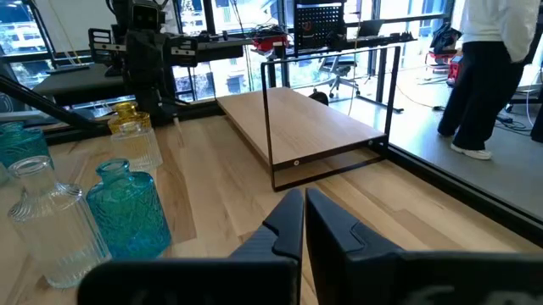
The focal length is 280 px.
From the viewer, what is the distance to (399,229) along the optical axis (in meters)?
0.31

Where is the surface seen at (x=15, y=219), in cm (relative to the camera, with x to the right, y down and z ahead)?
(-22.5, 5.7, 23.4)

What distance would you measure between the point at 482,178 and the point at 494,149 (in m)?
0.54

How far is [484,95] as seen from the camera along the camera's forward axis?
5.958ft

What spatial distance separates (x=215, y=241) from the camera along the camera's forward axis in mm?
317

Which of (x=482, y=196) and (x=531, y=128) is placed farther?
(x=531, y=128)

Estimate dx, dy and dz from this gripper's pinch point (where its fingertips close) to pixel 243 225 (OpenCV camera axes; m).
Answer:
(-0.052, 0.071, 0.229)

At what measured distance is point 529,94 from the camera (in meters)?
2.84

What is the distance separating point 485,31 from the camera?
164.8cm

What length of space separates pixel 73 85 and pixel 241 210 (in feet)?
3.00

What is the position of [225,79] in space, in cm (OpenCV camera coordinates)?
(-52.5, -74.7, 276.4)

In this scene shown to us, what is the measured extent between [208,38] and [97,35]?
27.49 inches

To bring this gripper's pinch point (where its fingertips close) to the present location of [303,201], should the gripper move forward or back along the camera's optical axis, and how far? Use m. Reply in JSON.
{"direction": "back", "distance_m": 0.019}

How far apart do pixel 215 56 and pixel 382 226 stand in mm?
988

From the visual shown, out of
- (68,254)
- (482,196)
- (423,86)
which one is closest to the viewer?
(68,254)

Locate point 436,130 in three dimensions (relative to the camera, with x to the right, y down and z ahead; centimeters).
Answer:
(153.2, -22.3, 262.7)

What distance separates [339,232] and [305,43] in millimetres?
2522

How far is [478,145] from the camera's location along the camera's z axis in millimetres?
2074

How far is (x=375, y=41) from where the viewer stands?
276.8cm

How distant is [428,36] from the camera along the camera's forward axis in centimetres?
460.0

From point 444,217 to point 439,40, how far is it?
201.05 inches

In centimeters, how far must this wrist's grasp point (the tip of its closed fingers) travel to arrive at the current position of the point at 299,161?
28.6

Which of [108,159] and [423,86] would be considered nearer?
[108,159]

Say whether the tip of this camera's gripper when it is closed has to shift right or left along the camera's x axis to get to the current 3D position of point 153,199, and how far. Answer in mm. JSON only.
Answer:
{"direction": "left", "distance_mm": 142}

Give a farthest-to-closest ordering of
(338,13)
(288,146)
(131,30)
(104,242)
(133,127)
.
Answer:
(338,13)
(131,30)
(133,127)
(288,146)
(104,242)

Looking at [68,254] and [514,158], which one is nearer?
[68,254]

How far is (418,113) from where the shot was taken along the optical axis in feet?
10.05
